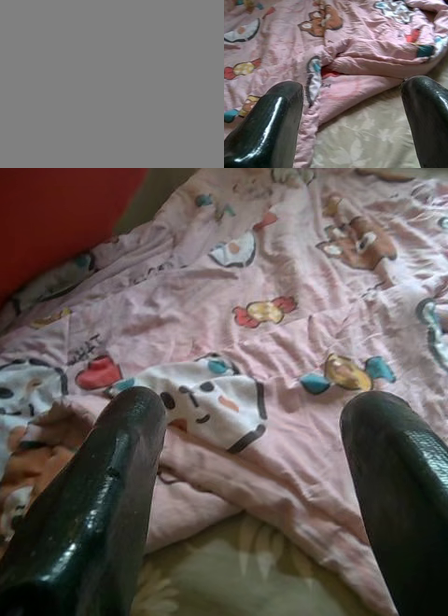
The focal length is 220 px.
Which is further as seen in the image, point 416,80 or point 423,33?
point 423,33

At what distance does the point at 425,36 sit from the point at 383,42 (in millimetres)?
140

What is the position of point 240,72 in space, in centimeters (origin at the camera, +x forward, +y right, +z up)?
(63.2, -27.3, 3.1)

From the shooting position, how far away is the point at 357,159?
414 mm

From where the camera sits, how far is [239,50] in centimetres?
72.6

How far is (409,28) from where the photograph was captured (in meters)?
0.73

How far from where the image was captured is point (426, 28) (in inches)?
26.33

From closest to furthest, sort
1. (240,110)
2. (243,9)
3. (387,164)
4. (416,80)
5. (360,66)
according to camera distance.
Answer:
1. (416,80)
2. (387,164)
3. (240,110)
4. (360,66)
5. (243,9)

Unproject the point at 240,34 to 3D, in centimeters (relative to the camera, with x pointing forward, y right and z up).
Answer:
(77.4, -33.3, 16.9)

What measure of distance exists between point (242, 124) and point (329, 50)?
1.783ft

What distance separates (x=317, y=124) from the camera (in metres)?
0.46

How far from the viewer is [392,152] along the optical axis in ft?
1.37

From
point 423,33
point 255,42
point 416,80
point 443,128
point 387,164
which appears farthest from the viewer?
point 255,42

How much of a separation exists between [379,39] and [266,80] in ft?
1.24

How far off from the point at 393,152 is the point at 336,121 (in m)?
0.14

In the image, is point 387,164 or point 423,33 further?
point 423,33

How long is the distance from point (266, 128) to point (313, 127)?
0.38m

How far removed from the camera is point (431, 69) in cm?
56.5

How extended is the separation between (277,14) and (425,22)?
20.98 inches

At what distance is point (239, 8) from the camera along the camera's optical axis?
91.5 centimetres

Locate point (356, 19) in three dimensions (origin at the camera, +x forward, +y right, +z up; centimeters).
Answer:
(80.1, 7.3, 23.4)

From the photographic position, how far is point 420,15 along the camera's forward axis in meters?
0.77

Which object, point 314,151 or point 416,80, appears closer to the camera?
point 416,80
